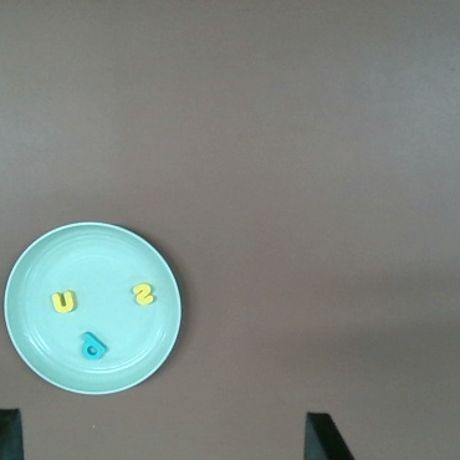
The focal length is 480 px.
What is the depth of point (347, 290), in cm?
55.8
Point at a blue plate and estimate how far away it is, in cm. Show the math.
Pixel: (92, 308)
Edge pixels: (4, 308), (180, 308)
Apparent size = 180 - 4 = 176 px
True size ≈ 20.0 cm
Distance from the camera = focal length · true size / apparent size = 480 · 20.0 / 176 = 54.5 cm
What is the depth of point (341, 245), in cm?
55.2
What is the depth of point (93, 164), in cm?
54.4
